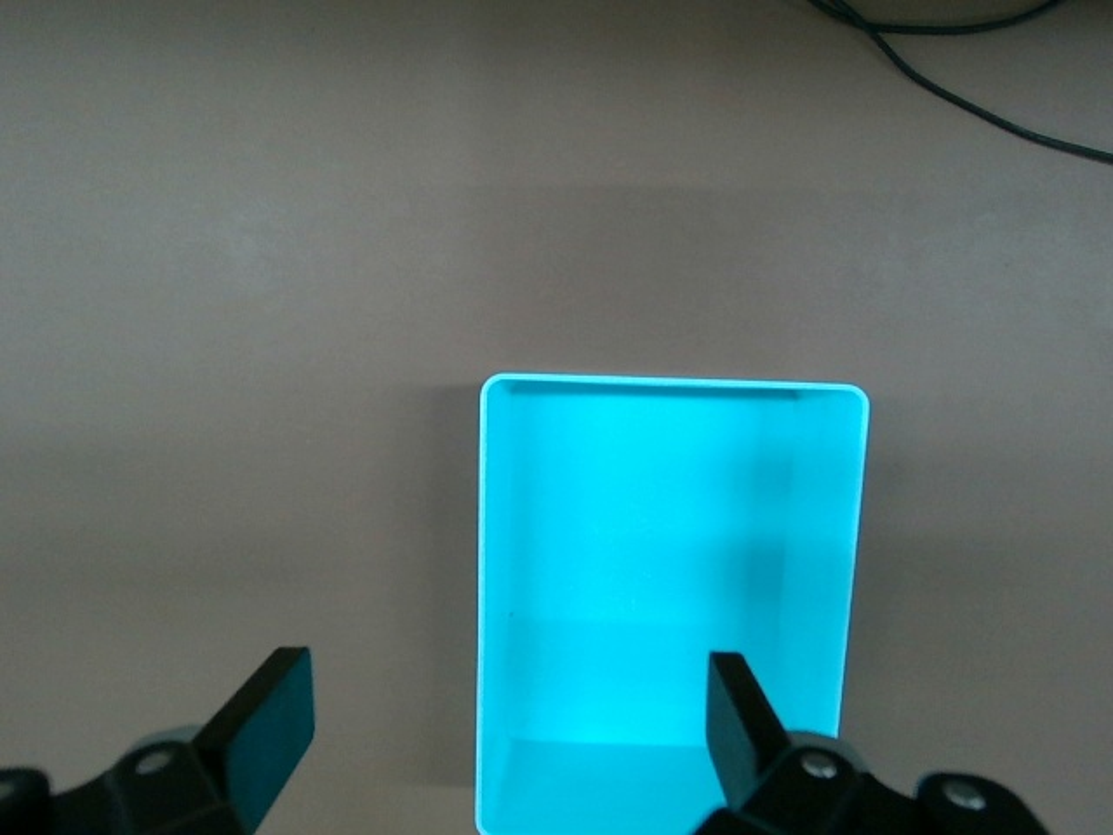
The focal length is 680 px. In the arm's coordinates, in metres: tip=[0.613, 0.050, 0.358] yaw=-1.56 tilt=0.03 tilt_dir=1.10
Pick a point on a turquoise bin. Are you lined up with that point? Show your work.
Turquoise bin: at (670, 521)
Spot straight below the gripper: (553, 449)
Offset right in the picture ≈ 0.090 m
Offset up in the picture ≈ -0.058 m
Picture right, in the arm's axes = (cos(yaw), sin(yaw)) = (cos(-1.56), sin(-1.56)) = (0.011, -1.000)
Picture up, in the arm's axes = (-sin(yaw), cos(yaw)) = (1.000, 0.011)
Move = offset right * picture right + offset up * picture up = 0.090 * (0.011, -1.000) + (-0.058) * (1.000, 0.011) = (-0.057, -0.091) m
Goal = tip + move = (0.613, 0.050) + (-0.057, -0.091) = (0.556, -0.041) m
Length of the move = sqrt((-0.057)^2 + (-0.091)^2) = 0.107 m
Lined up (within 0.02 m)? 0.107 >= 0.02, so no
